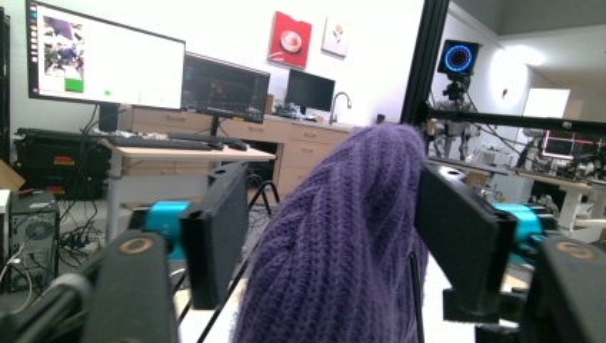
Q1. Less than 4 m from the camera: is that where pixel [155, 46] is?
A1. Yes

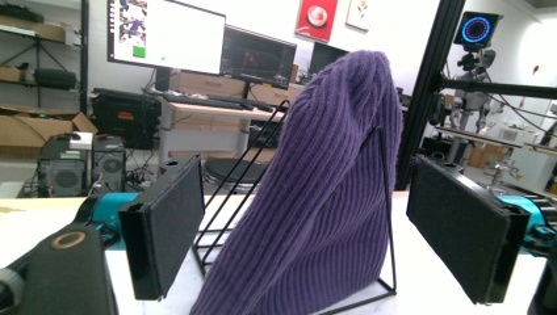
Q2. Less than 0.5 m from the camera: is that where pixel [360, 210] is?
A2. Yes

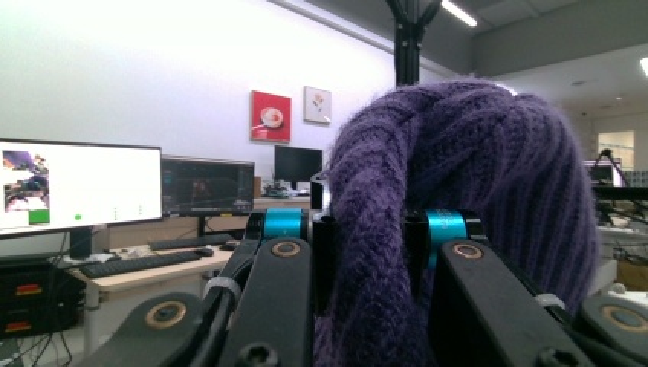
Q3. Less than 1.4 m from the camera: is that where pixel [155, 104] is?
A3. No

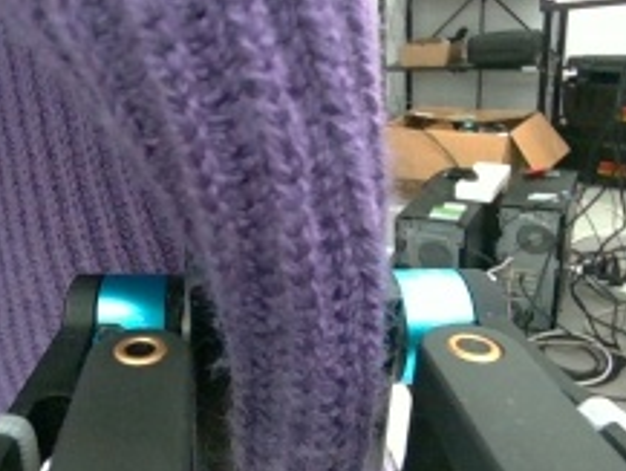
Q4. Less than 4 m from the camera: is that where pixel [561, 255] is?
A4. Yes

